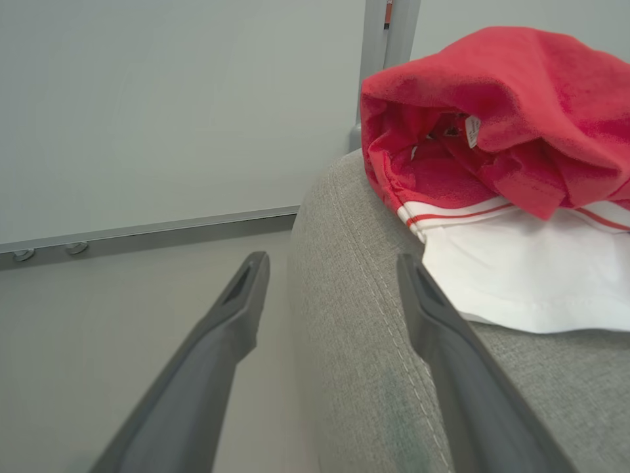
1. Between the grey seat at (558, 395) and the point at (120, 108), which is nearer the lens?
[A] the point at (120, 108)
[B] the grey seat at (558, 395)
[B] the grey seat at (558, 395)
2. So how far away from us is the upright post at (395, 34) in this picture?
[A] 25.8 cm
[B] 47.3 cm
[B] 47.3 cm
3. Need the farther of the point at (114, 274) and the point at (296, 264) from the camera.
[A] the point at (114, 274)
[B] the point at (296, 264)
[A] the point at (114, 274)
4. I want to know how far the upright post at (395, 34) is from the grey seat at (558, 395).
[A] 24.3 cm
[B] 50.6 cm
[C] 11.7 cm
[B] 50.6 cm
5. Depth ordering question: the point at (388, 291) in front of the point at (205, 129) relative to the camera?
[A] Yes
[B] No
[A] Yes
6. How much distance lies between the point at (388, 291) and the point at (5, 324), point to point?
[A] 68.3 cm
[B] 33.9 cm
[A] 68.3 cm
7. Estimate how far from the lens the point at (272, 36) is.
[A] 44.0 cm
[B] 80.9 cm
[A] 44.0 cm
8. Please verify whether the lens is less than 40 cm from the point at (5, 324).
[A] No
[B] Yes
[A] No
